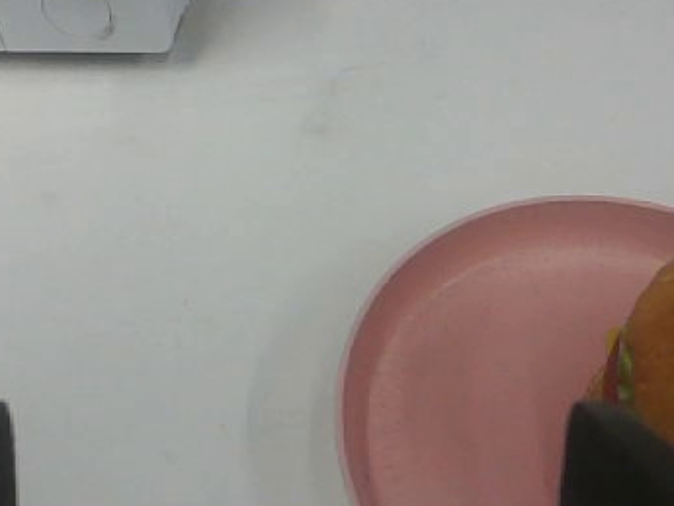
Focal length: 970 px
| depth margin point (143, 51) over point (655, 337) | 0.206 m |
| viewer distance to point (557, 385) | 0.399 m |
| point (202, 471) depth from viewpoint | 0.379 m |
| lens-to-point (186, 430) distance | 0.391 m |
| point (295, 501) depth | 0.370 m |
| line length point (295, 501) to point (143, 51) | 0.266 m |
